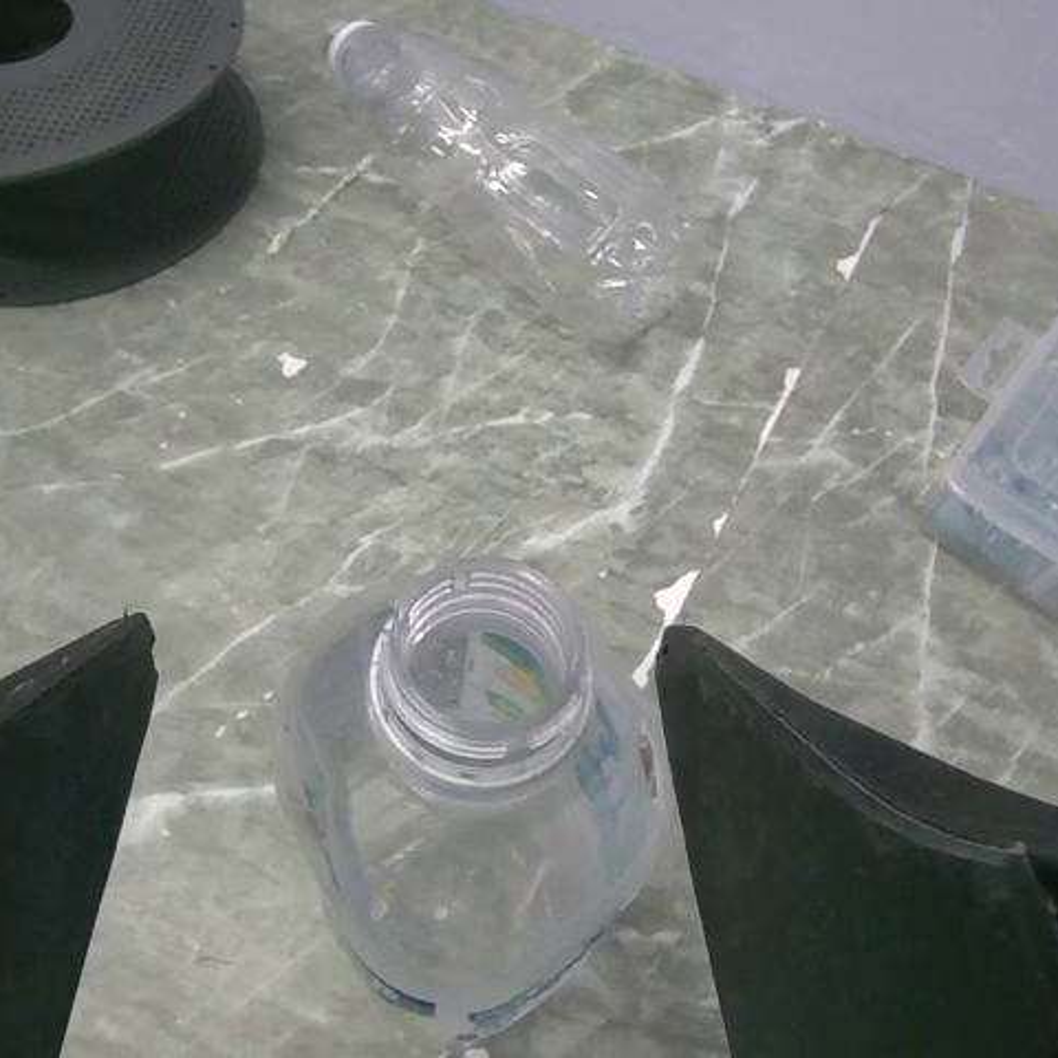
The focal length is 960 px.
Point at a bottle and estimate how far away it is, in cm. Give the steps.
Position in the image: (560, 214)
Edge pixels: (455, 231), (546, 109)
Size in the image = √((546 − 455)² + (231 − 109)²) = 152 px
Actual size ≈ 6.2 cm
Depth = focal length × actual size ÷ size in the image = 960 × 6.2 ÷ 152 = 39.2 cm
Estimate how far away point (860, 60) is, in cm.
45.0
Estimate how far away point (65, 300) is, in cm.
40.6
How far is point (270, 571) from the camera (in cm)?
34.4
